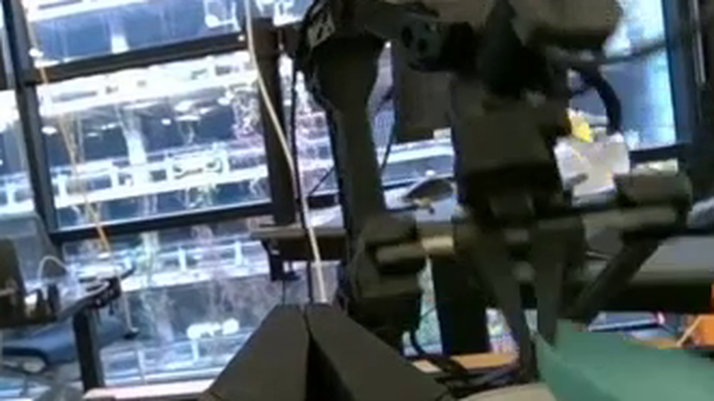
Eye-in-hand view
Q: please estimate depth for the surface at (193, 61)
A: It's roughly 291.3 centimeters from the lens.
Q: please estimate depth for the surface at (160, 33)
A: It's roughly 288.7 centimeters from the lens.
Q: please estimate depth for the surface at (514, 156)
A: It's roughly 43.7 centimeters from the lens.
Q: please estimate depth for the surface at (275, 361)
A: It's roughly 8.2 centimeters from the lens.
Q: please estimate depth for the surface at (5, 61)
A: It's roughly 282.6 centimeters from the lens.
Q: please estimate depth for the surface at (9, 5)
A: It's roughly 281.5 centimeters from the lens.
